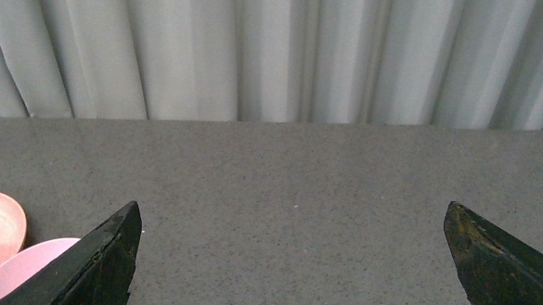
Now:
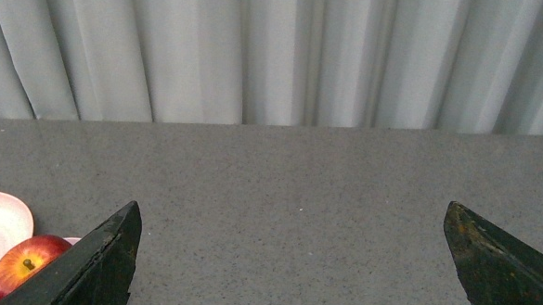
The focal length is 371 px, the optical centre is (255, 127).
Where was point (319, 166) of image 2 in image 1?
[315, 162]
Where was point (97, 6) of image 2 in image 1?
[90, 2]
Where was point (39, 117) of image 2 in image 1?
[32, 115]
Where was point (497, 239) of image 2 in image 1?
on the gripper
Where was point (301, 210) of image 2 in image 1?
[296, 207]
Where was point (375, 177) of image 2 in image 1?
[370, 173]
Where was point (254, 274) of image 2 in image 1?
[249, 272]
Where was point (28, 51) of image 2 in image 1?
[20, 48]
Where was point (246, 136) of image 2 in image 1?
[241, 133]
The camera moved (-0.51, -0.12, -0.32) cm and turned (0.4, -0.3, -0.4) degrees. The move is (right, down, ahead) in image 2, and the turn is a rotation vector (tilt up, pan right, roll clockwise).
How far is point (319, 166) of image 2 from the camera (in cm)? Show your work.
Same point in image 1: (315, 162)
Lens distortion: small
With the camera's turn undone = (315, 162) rotated by (-0.4, 0.3, 0.4) degrees = (317, 165)
Shift in x = 317 - 319 = -2 px, too small to triangulate
Depth by eye ~ 58.6 cm
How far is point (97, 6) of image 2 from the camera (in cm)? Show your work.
Same point in image 1: (90, 2)
Lens distortion: small
With the camera's turn undone = (90, 2) rotated by (-0.4, 0.3, 0.4) degrees = (94, 4)
Shift in x = 94 - 97 = -3 px, too small to triangulate
Depth by eye ~ 57.2 cm
